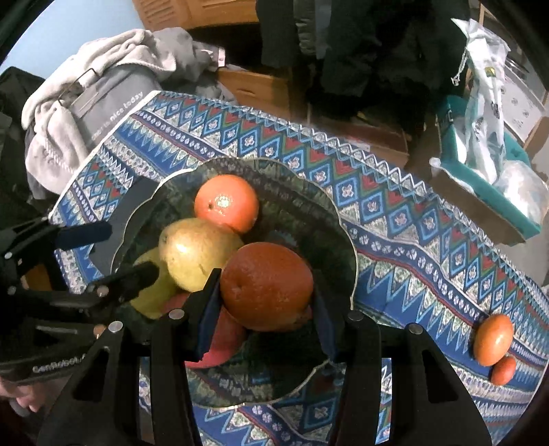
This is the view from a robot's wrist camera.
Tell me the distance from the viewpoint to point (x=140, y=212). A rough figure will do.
Close to 0.22 metres.
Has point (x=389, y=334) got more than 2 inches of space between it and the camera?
yes
